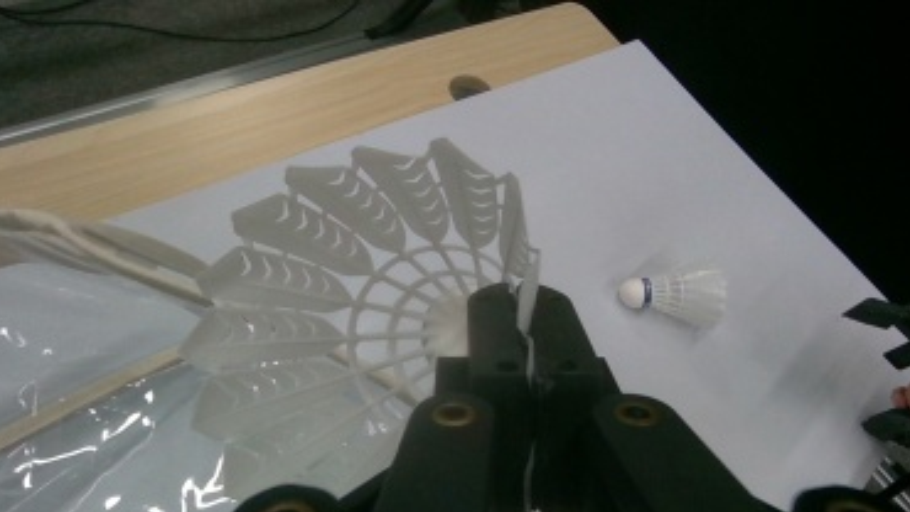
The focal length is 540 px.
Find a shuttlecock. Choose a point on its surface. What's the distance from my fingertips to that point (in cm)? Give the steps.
Where the fingertips would meet: at (508, 331), depth ≈ 11.4 cm
Shuttlecock: at (684, 291), depth ≈ 44.4 cm
Ahead = object depth - fingertip depth = 44.4 - 11.4 = 33.0 cm
Right of the fingertips ≈ 17.5 cm
Down from the fingertips ≈ -1.1 cm
Straight-line distance = sqrt(ahead^2 + right^2 + down^2) = sqrt(33.0^2 + 17.5^2 + (-1.1)^2) = 37.4 cm
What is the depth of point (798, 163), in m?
0.715
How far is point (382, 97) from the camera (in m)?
0.519
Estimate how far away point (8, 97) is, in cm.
111.3
